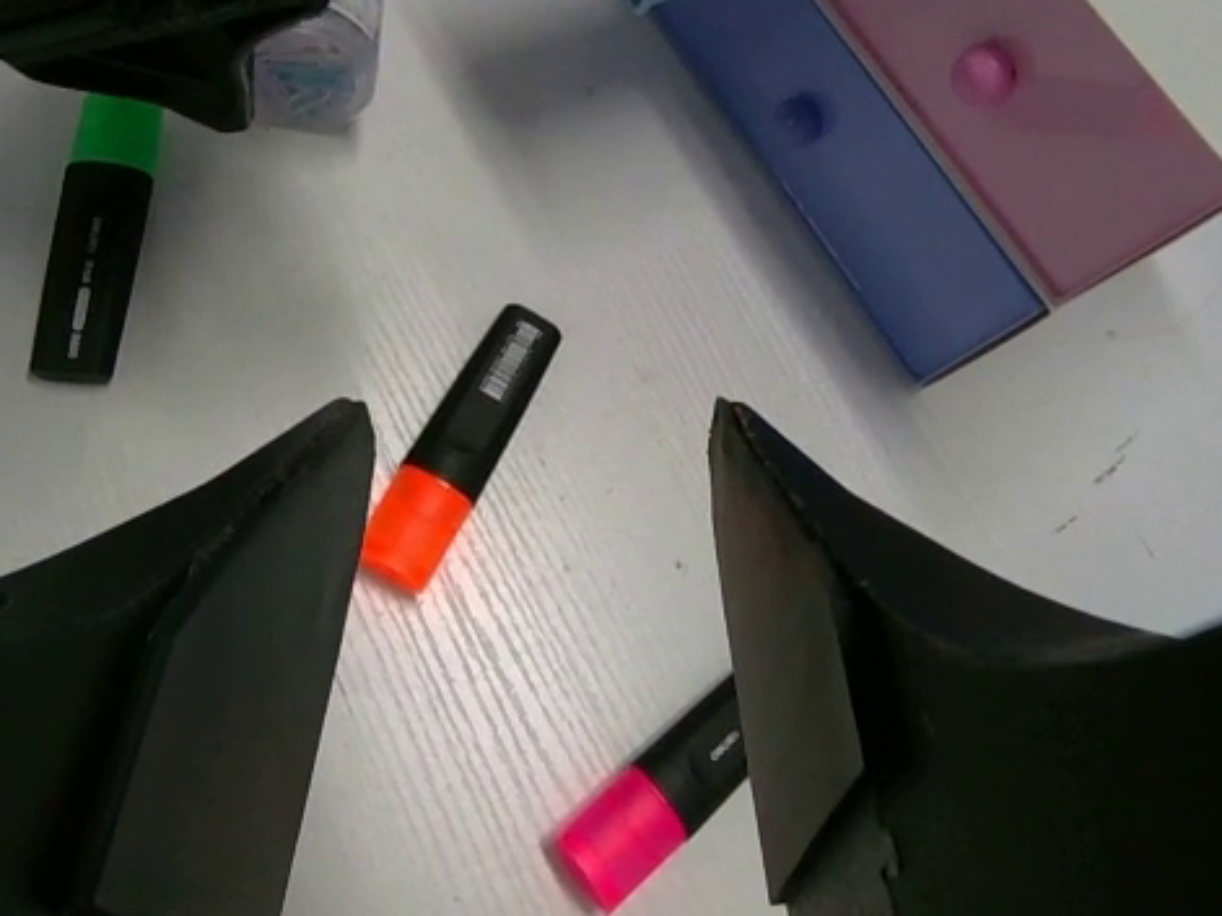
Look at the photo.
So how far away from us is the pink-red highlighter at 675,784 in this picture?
Around 30.7 centimetres
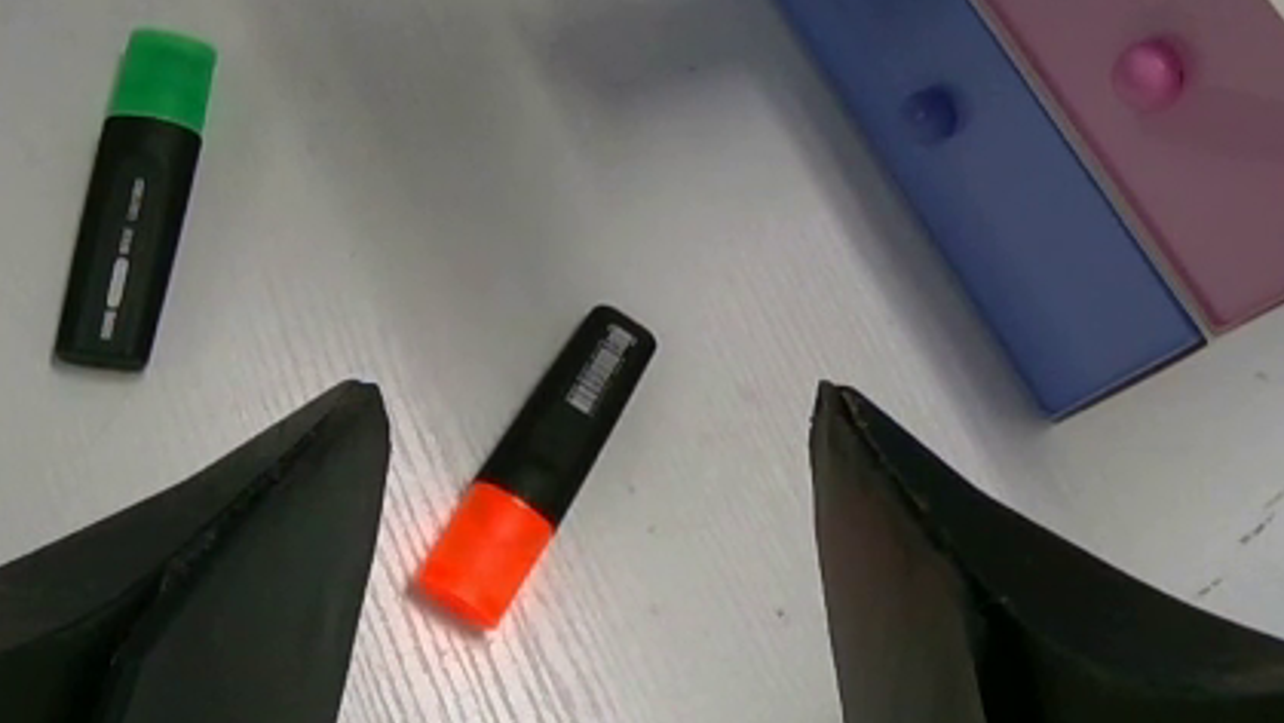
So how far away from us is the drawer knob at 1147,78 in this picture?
Around 34.4 centimetres
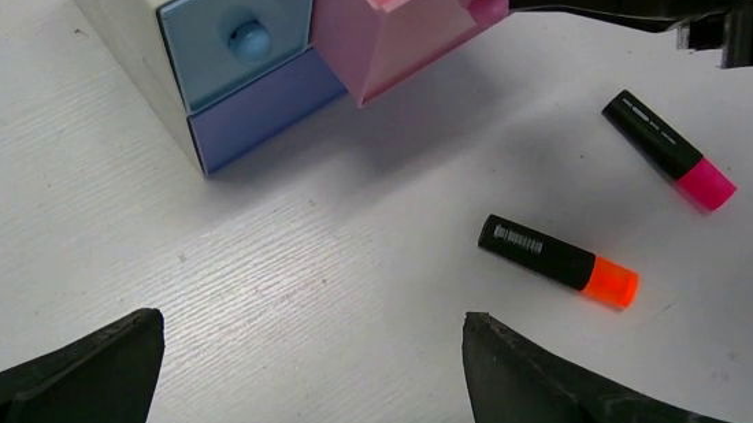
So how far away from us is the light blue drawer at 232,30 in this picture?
Around 23.1 centimetres
